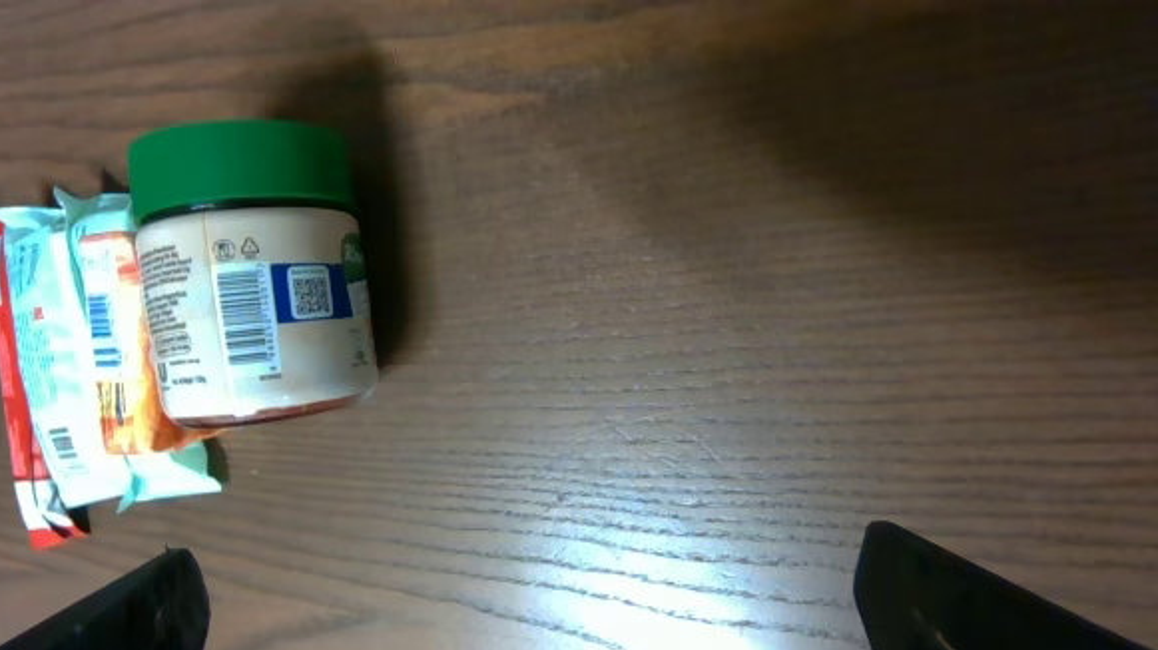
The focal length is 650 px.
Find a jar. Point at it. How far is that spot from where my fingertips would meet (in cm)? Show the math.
Where the fingertips would meet: at (512, 593), depth ≈ 9.5 cm
Jar: at (248, 242), depth ≈ 18.0 cm
Forward = object depth − fingertip depth = 18.0 − 9.5 = 8.5 cm
Right of the fingertips ≈ -7.4 cm
Down from the fingertips ≈ -6.7 cm
Total distance = √(forward² + right² + down²) = √(8.5² + (-7.4)² + (-6.7)²) = 13.1 cm
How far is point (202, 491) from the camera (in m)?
0.26
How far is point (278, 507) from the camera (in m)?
0.26
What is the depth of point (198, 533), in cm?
27.9
